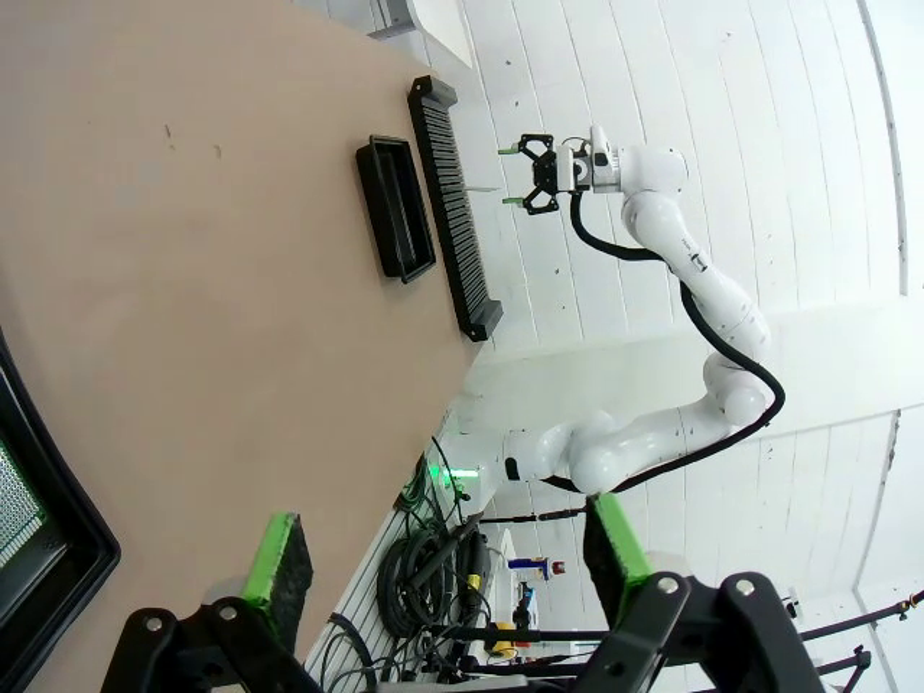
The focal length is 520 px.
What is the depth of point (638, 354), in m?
2.029
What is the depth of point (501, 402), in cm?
224.8
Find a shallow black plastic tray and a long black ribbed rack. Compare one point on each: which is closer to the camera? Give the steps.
Shallow black plastic tray: at (373, 162), depth ≈ 59.0 cm
Long black ribbed rack: at (430, 97), depth ≈ 83.5 cm
Compare the depths: 59.0 < 83.5
Closer: shallow black plastic tray
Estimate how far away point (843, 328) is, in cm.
173.7
